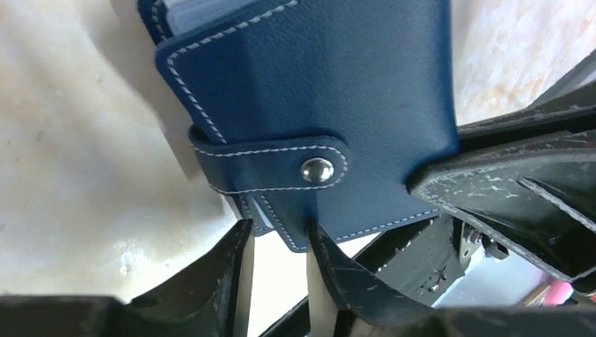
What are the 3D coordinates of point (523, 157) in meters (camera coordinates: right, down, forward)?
(0.073, -0.004, 0.127)

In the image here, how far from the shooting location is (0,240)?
0.100m

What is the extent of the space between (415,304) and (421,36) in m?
0.067

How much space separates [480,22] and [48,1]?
0.202 meters

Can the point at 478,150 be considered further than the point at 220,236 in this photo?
No

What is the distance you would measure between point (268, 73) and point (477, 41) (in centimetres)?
16.3

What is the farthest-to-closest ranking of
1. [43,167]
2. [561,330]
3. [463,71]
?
[463,71] > [43,167] > [561,330]

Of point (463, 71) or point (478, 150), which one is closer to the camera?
point (478, 150)

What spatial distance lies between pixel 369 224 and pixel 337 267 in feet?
0.192

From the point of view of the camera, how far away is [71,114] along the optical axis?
0.100 meters

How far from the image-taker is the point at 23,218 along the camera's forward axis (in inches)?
4.01

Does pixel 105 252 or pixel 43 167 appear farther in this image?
pixel 105 252

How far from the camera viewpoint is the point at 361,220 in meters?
0.148

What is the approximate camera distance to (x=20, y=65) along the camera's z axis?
0.088 meters

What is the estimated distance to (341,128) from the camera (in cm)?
11.7

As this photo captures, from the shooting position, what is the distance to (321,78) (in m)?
0.105

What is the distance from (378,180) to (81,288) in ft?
0.353

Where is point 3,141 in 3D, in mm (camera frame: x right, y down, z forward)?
(-74, -7, 92)

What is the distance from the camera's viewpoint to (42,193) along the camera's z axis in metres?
0.103

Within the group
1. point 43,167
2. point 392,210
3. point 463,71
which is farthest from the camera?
point 463,71

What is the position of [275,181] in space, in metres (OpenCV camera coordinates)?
(-0.007, 0.004, 0.125)

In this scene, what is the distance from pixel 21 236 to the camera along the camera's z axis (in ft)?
0.340

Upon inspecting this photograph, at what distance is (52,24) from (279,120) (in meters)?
0.061
